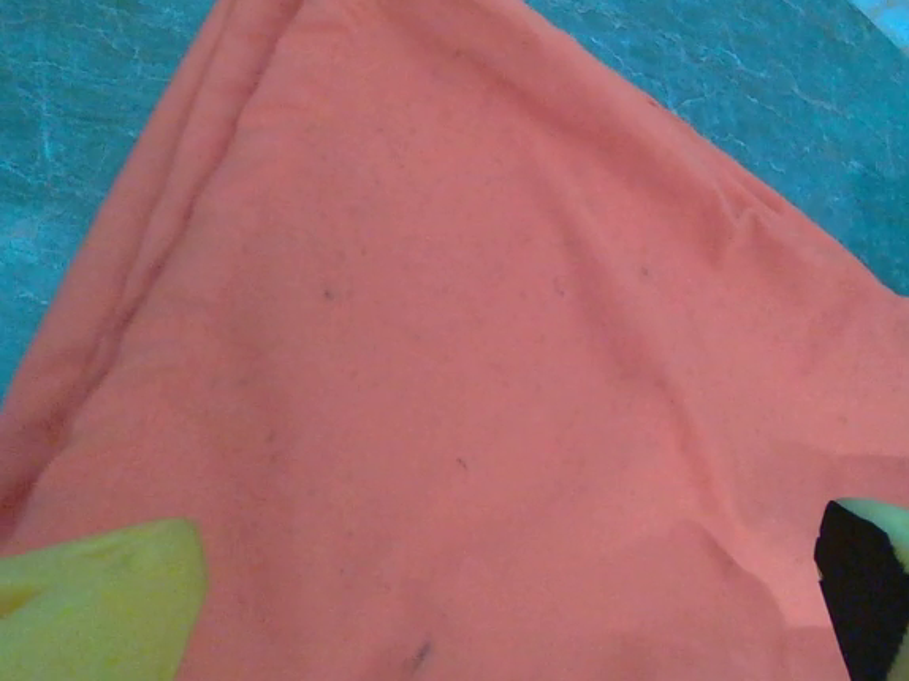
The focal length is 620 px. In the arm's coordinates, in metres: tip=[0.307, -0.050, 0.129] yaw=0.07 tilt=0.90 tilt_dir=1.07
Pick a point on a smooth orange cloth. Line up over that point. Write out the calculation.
Smooth orange cloth: at (475, 365)
Where the gripper would land: (302, 507)
Offset right in the image ≈ 0.057 m
Offset up in the image ≈ 0.046 m
Image right, in the arm's axes = (cos(yaw), sin(yaw)) = (cos(0.07), sin(0.07)) = (0.998, 0.070)
Image up, in the arm's axes = (-sin(yaw), cos(yaw)) = (-0.070, 0.998)
Move = offset right × image right + offset up × image up = 0.057 × (0.998, 0.070) + 0.046 × (-0.070, 0.998) = (0.054, 0.050) m
Goal = tip + move = (0.307, -0.050) + (0.054, 0.050) = (0.361, 0.000) m
Length of the move = √(0.054² + 0.050²) = 0.074 m
Lined up before moving (within 0.02 m)? 0.074 ≥ 0.02, so no
